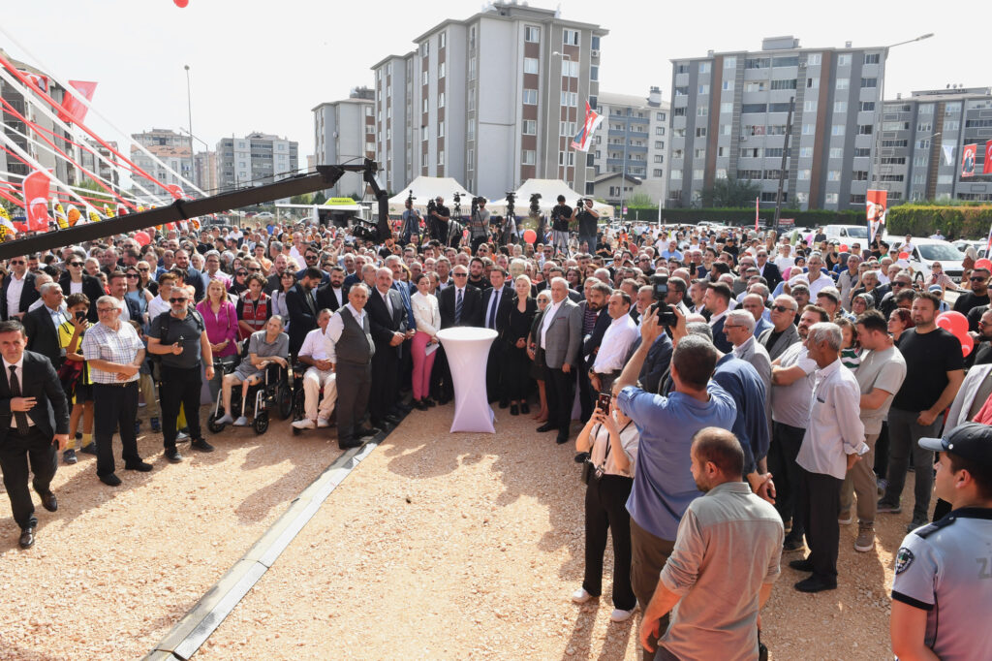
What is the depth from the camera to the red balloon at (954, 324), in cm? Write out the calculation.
Edges: (937, 316), (968, 334)
Physical size across the view ≈ 36.7 cm
Size in the image = √((968 − 937)² + (334 − 316)²) = 36 px
Focal length ≈ 640 px
Depth = focal length × physical size / size in the image = 640 × 36.7 / 36 = 652.4 cm
